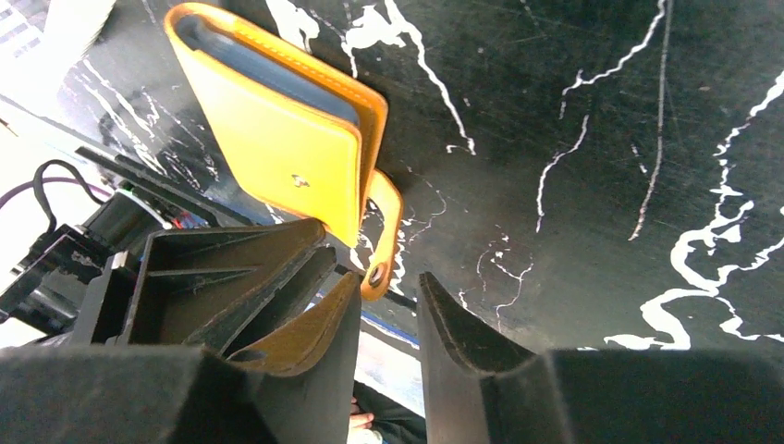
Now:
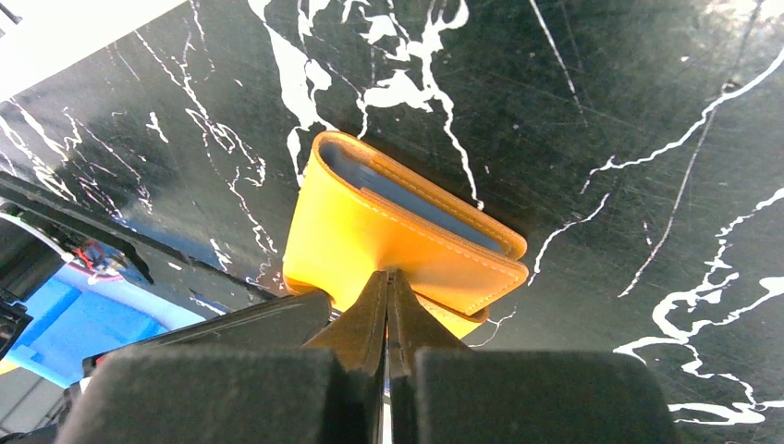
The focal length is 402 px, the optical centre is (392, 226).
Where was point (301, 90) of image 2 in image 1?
[298, 41]
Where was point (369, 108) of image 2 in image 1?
[353, 51]
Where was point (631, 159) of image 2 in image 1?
[600, 71]
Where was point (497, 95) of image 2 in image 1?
[456, 18]
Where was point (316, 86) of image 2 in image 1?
[308, 35]
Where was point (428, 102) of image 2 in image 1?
[399, 36]
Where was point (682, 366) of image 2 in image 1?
[721, 325]
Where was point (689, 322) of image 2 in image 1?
[713, 268]
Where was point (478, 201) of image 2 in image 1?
[467, 138]
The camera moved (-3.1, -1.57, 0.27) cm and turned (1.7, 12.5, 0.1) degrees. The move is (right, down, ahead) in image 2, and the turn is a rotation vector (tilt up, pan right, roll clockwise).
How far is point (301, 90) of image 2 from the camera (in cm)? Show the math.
Match in image 1: (298, 41)
Lens distortion: small
Corrected for the turn = (298, 41) rotated by (-1.7, -12.5, -0.1) degrees = (201, 42)
Disparity in x = 201 − 301 = -100 px
Pixels from centre = 201 − 392 = -191 px
Depth = (focal length × move right − pixels from centre × move ahead) / disparity = (402 × (-3.1) − (-191) × 0.27) / (-100) = (-1246.2 − (-51.57)) / (-100) = -1194.63 / (-100) = 11.9 cm
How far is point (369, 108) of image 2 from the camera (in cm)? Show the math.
Match in image 1: (353, 51)
Lens distortion: small
Corrected for the turn = (353, 51) rotated by (-1.7, -12.5, -0.1) degrees = (262, 57)
Disparity in x = 262 − 369 = -107 px
Pixels from centre = 262 − 392 = -130 px
Depth = (focal length × move right − pixels from centre × move ahead) / disparity = (402 × (-3.1) − (-130) × 0.27) / (-107) = (-1246.2 − (-35.1)) / (-107) = -1211.1 / (-107) = 11.3 cm
